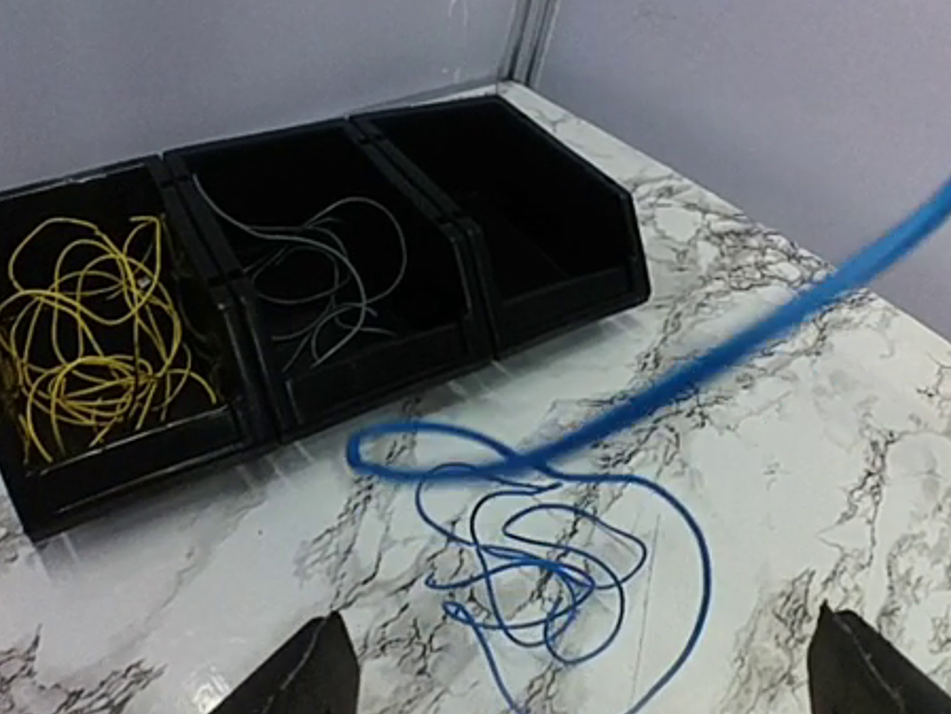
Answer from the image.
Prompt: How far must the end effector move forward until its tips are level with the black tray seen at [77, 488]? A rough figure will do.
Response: 11 centimetres

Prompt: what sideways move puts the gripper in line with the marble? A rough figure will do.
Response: Right by 17 centimetres

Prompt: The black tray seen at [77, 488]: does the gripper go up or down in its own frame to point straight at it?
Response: Down

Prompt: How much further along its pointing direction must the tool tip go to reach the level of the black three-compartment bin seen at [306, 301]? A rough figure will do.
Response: 29 centimetres

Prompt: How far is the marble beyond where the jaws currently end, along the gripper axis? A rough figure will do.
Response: 26 centimetres

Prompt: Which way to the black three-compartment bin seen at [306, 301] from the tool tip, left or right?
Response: Left

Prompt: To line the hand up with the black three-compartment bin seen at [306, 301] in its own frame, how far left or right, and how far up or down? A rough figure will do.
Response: Left by 16 centimetres, then down by 9 centimetres

